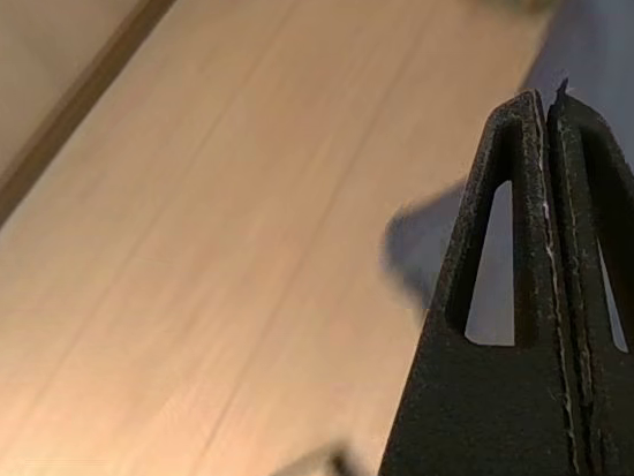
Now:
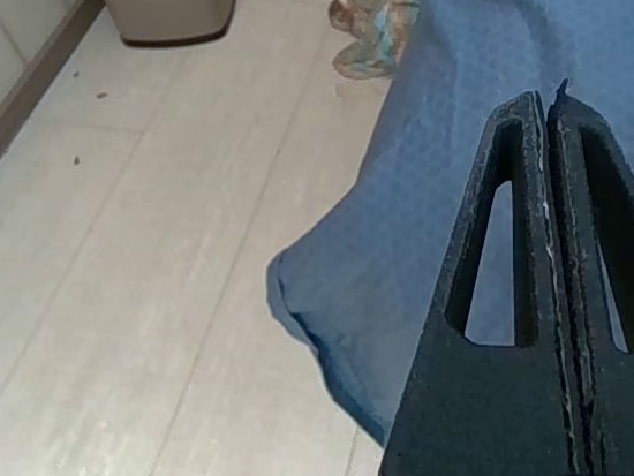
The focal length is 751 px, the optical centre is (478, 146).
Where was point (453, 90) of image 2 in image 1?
[595, 83]
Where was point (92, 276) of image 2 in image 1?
[212, 170]
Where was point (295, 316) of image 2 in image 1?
[408, 280]
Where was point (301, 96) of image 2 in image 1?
[425, 20]
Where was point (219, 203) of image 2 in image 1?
[335, 117]
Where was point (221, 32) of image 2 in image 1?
out of view
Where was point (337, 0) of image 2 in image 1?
out of view
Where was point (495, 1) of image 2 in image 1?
out of view
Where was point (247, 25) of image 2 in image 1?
out of view
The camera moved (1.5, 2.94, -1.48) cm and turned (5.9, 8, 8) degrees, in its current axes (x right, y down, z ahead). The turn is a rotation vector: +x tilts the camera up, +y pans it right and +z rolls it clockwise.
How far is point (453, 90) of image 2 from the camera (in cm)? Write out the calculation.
In image 1: (595, 83)
Lens distortion: small
Without the rotation = (595, 83) rotated by (-5.9, -8, -8) degrees = (485, 152)
Shift in y = 152 − 90 = 62 px
Pixels from centre = 152 − 146 = 6 px
Depth = (focal length × move down − pixels from centre × move ahead) ÷ shift = (751 × 2.94 − 6 × (-1.48)) ÷ 62 = (2207.94 − (-8.88)) ÷ 62 = 2216.82 ÷ 62 = 35.8 cm
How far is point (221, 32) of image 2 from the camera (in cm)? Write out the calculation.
In image 1: out of view, so can't triangulate
Depth by eye ≈ 133.4 cm
